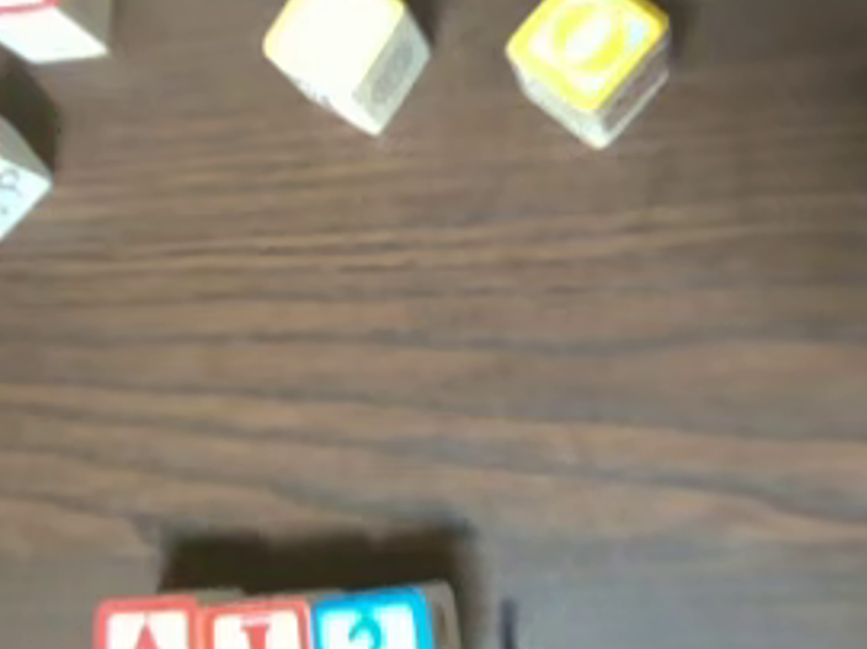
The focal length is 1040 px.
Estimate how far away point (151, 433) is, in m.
0.308
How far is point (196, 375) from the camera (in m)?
0.307
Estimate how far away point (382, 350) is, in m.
0.294
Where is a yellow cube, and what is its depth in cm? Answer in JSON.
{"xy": [587, 52], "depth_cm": 25.9}
